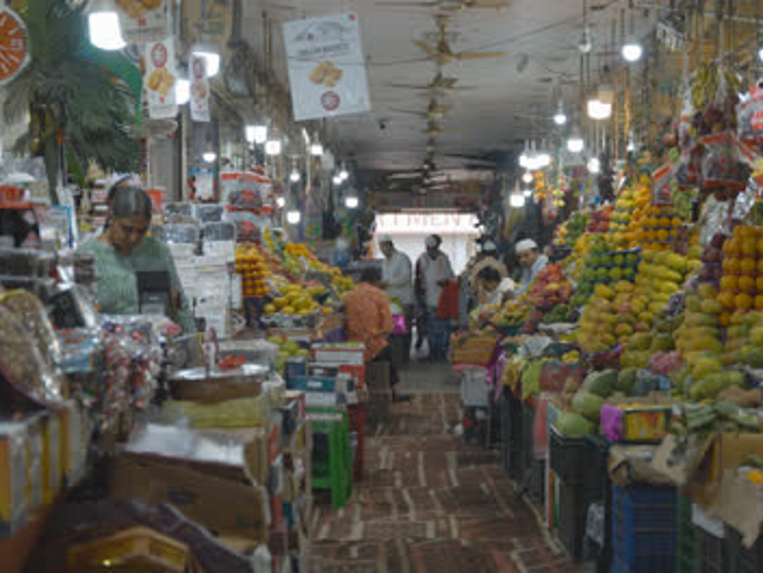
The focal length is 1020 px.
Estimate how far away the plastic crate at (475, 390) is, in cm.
911.7
